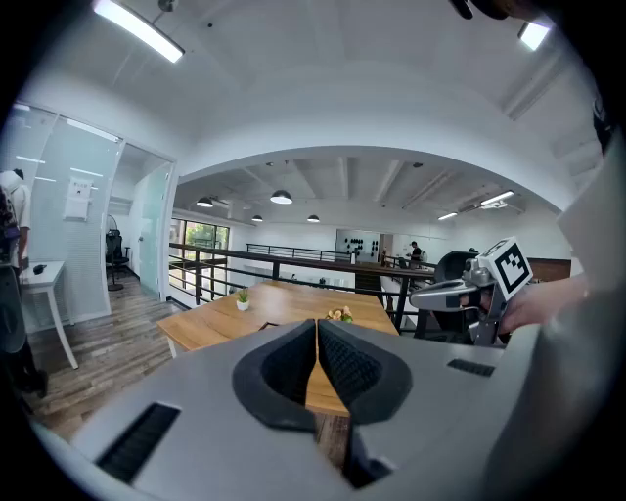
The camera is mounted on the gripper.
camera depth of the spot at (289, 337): 0.08 metres
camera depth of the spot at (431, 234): 4.95 metres
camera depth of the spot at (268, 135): 1.49 metres
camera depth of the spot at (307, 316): 0.73 metres
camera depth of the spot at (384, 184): 4.11 metres
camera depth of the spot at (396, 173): 3.33 metres
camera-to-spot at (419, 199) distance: 4.25 metres
